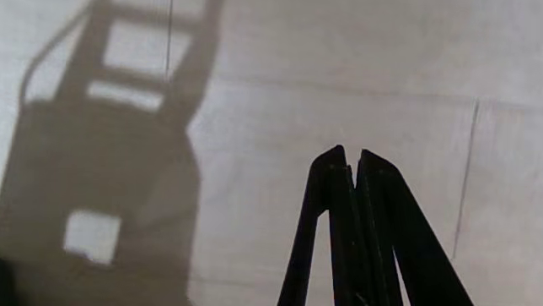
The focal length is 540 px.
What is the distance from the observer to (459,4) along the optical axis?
46.3 centimetres

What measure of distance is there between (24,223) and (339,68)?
1.106 feet

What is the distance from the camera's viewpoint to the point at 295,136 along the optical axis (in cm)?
49.6

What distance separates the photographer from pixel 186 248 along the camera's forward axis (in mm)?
520

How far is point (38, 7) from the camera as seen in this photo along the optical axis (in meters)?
0.517

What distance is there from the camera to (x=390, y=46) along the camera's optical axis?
1.559 feet

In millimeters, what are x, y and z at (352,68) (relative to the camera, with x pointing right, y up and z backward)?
(73, 74, -482)

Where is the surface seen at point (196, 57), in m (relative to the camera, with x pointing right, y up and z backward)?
(-0.067, 0.085, -0.501)

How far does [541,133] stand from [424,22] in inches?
5.62

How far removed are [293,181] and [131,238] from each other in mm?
166

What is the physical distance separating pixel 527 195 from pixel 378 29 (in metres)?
0.200

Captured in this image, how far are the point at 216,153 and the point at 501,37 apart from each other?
10.73 inches

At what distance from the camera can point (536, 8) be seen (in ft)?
1.491

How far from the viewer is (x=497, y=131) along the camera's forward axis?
0.469 meters

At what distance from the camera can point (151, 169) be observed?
51.7 centimetres

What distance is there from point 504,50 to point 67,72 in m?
0.394

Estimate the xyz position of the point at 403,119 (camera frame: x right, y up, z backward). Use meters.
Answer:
(0.118, 0.029, -0.480)

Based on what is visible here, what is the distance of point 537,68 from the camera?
0.459 meters
